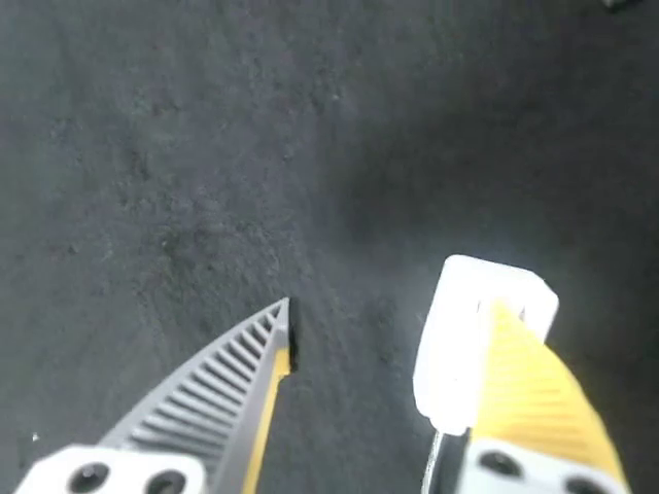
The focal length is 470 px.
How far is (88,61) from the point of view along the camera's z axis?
0.477 feet

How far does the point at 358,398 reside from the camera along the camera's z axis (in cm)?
16.2

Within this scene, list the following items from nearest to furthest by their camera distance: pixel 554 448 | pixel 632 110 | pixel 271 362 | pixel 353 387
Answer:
pixel 554 448 < pixel 271 362 < pixel 632 110 < pixel 353 387

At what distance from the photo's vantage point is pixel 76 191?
0.510ft

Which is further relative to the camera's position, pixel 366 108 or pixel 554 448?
pixel 366 108

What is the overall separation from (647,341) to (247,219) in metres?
0.132

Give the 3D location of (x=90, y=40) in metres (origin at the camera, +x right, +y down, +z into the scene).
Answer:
(-0.070, -0.061, 0.144)

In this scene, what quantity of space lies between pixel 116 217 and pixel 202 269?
33mm

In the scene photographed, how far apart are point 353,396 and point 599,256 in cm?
9.0

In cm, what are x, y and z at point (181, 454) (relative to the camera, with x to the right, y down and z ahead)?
(-2.3, 3.5, 7.8)

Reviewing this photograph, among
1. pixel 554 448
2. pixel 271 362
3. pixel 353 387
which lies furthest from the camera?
pixel 353 387

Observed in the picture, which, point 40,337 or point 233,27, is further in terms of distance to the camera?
point 40,337

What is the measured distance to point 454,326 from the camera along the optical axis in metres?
0.125

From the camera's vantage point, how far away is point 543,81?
0.438 ft

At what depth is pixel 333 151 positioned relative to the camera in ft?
0.472

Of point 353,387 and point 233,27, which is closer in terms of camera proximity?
point 233,27

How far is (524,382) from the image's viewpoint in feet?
0.307

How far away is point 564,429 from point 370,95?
9.9 centimetres

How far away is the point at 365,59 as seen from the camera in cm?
13.7

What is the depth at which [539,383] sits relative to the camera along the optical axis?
0.305ft

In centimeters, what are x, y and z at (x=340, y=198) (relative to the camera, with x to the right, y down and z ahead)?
(0.7, -1.4, 14.7)

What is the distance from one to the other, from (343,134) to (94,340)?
4.46 inches
